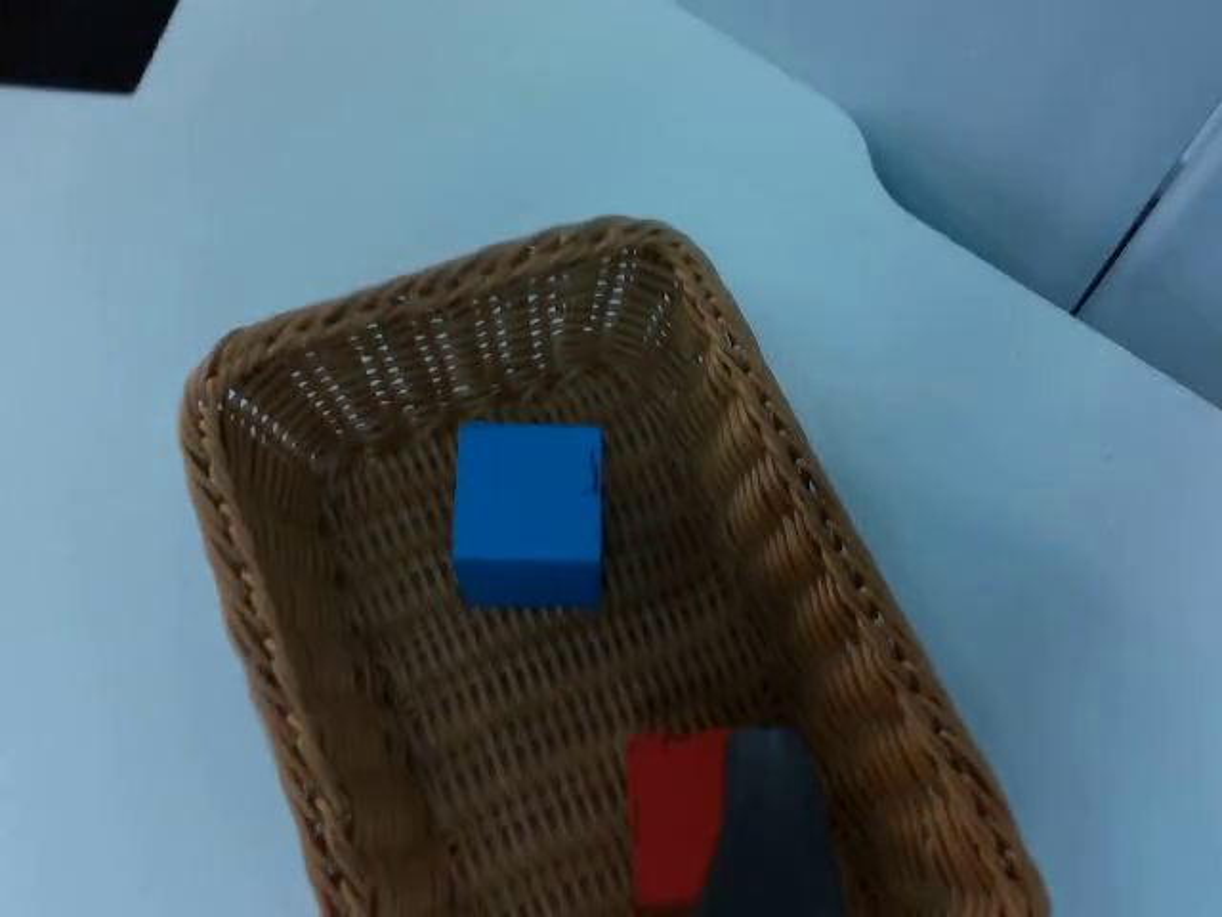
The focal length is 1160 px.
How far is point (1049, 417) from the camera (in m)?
0.474
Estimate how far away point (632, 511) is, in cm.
44.2
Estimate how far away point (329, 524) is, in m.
0.434
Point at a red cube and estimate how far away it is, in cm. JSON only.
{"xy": [671, 810], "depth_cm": 34.9}
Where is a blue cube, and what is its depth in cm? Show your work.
Pixel: (531, 512)
Endpoints: (453, 514), (604, 514)
Size in pixels = 604 - 453 = 151 px
Physical size ~ 5.0 cm
Distance from the camera = focal length * physical size / size in pixels = 1160 * 5.0 / 151 = 38.4 cm
